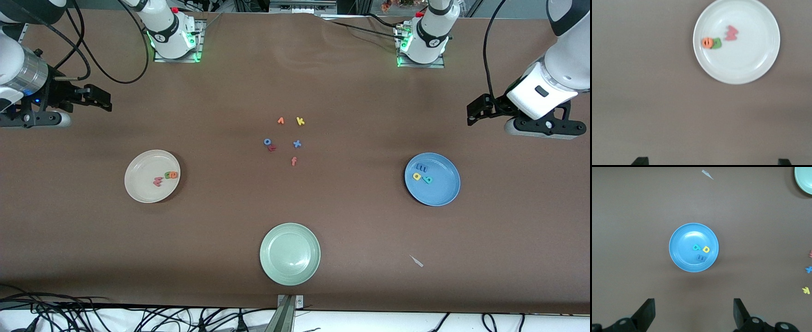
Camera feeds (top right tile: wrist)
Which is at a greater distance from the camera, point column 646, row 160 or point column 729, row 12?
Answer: Point column 729, row 12
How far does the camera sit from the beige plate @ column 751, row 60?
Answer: 0.518 m
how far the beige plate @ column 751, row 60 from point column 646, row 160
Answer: 0.411 m
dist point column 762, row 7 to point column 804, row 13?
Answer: 0.106 m
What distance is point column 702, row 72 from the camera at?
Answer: 0.546 m
